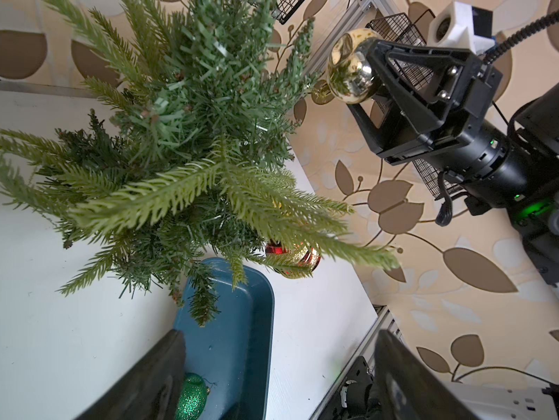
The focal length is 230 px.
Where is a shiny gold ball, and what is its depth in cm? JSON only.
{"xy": [354, 83], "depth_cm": 23.0}
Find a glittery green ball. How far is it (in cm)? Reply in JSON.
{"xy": [196, 391], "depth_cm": 31.8}
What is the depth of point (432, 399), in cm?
6.1
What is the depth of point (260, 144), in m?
0.164
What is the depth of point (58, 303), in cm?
31.0
